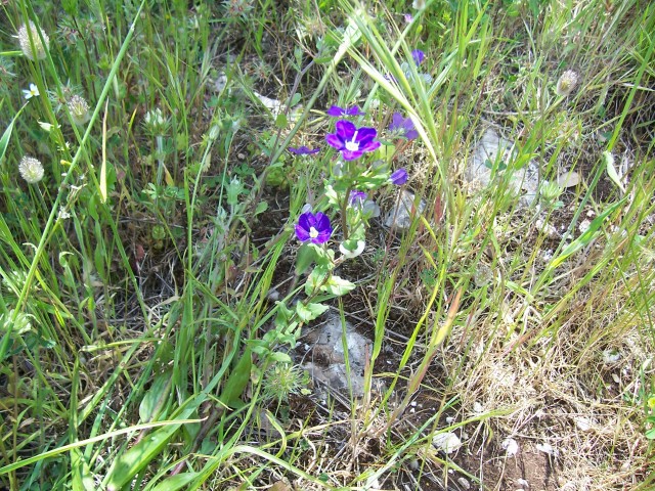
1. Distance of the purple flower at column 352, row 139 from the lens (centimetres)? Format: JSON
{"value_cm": 40.5}
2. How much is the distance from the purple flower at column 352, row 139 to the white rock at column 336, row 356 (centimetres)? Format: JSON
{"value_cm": 11.8}
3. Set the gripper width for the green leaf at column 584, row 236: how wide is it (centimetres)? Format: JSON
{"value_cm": 0.5}
